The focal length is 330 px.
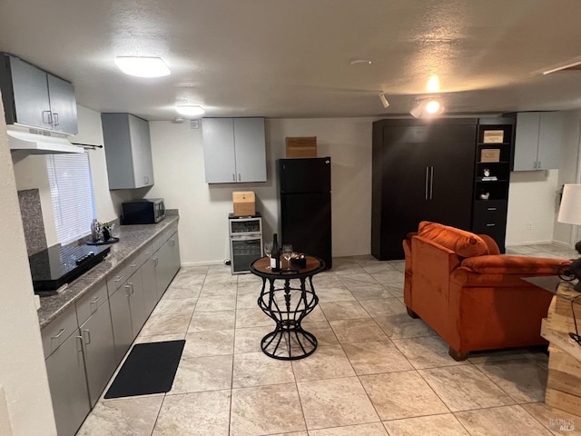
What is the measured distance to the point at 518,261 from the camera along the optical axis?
249cm

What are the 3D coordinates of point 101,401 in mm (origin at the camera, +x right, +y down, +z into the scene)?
(-1336, 1298, 2357)

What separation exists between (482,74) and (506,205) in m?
3.36

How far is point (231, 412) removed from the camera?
222 cm

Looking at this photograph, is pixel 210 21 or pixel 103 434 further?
pixel 103 434

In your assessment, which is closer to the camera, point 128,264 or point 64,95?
point 64,95

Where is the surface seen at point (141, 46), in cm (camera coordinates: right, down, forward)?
(-84, -97, 189)

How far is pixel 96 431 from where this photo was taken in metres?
2.09

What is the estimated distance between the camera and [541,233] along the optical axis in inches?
239

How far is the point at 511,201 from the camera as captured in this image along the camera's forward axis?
5.94 meters

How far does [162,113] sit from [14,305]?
4.13m

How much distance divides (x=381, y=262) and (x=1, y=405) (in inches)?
199

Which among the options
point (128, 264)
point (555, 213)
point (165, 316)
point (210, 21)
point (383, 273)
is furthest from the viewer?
point (555, 213)

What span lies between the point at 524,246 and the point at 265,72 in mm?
5819

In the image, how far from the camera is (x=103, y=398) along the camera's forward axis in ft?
7.86

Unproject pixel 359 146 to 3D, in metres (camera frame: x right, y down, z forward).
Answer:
(1.12, -1.15, 5.40)

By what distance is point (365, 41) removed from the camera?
6.31 feet

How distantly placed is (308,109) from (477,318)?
10.0ft

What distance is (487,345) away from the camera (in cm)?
265

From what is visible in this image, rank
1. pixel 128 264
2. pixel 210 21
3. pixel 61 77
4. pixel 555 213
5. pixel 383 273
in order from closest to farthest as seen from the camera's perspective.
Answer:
pixel 210 21
pixel 61 77
pixel 128 264
pixel 383 273
pixel 555 213

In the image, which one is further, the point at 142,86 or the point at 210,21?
the point at 142,86

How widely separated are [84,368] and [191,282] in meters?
2.53

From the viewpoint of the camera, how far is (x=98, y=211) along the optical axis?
4.00 m
